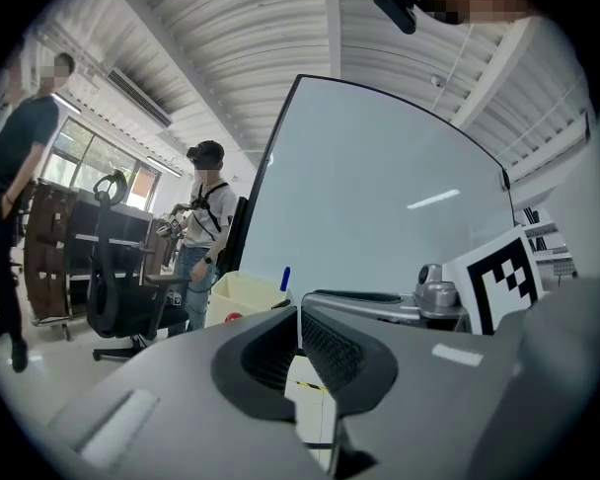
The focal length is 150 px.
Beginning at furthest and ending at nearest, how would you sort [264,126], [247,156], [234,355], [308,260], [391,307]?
[247,156] → [264,126] → [308,260] → [391,307] → [234,355]

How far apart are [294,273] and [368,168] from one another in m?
0.319

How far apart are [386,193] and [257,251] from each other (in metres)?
0.342

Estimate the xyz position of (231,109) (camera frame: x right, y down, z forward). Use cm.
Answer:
(-106.3, -204.3, 173.8)

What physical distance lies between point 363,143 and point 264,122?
8.012ft

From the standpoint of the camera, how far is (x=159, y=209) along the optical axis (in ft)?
10.493

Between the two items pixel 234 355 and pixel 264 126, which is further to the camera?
pixel 264 126

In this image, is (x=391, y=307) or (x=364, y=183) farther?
(x=364, y=183)

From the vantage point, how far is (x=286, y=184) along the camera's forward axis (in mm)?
342

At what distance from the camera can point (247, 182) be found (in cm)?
332.0

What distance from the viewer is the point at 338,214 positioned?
0.329 meters

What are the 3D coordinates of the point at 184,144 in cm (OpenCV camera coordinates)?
(-277.7, -229.0, 264.6)

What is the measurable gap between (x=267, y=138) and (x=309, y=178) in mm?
2726

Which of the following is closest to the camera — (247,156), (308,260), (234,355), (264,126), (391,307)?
(234,355)

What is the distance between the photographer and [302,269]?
0.316 meters

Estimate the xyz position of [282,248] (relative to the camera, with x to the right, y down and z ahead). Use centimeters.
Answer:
(-3.8, 1.8, 32.3)

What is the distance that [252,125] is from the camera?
2096 mm

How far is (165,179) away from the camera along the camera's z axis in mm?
3277

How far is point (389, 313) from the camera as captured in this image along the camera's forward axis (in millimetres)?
87

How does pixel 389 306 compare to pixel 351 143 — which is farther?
pixel 351 143

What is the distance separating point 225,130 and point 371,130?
2644mm

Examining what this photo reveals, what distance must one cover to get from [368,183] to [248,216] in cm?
30.3

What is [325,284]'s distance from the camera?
1.018 ft
